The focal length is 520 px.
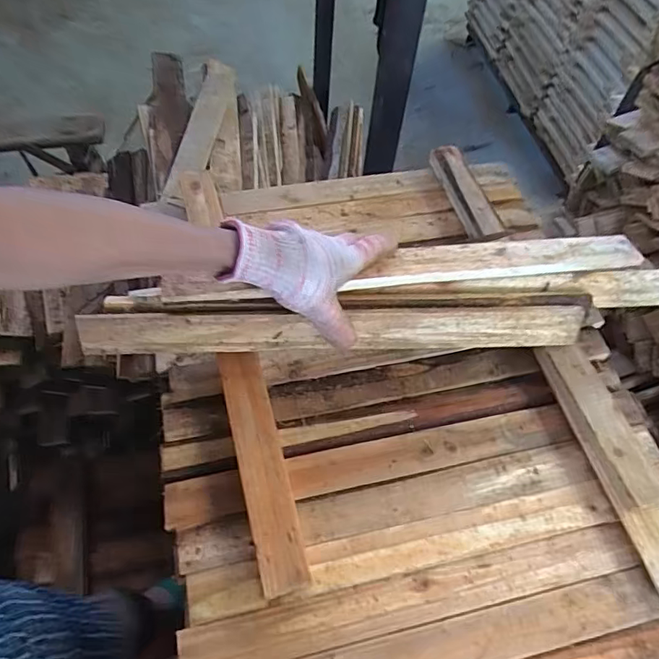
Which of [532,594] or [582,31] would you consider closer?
[532,594]

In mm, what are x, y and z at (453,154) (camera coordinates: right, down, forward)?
(170, -241, 709)

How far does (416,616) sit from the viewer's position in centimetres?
44.4

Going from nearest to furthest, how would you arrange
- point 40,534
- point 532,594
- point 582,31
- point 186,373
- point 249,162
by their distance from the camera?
point 532,594, point 186,373, point 249,162, point 40,534, point 582,31

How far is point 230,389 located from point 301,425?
8.3 centimetres

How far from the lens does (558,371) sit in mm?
541

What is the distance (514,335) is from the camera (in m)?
0.534

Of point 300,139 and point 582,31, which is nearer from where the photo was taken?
point 300,139

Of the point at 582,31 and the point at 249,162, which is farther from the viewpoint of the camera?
the point at 582,31

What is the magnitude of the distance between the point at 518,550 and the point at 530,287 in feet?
0.855

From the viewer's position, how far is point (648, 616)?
0.455 meters

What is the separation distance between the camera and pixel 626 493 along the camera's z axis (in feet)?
1.581

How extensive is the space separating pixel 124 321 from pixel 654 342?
3.900 ft

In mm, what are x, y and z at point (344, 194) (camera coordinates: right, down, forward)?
(20, -182, 698)

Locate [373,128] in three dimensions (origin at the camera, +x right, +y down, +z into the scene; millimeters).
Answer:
(87, -398, 1026)

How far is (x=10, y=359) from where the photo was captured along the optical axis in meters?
1.289

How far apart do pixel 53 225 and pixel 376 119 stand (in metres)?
0.766

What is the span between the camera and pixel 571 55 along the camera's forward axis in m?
2.288

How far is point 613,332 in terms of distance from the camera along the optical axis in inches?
50.76

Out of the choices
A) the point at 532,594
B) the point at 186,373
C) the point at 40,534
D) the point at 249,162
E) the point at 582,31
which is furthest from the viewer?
the point at 582,31

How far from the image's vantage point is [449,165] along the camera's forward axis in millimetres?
678

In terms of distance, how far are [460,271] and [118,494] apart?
1192mm

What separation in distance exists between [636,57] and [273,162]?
1.471 m
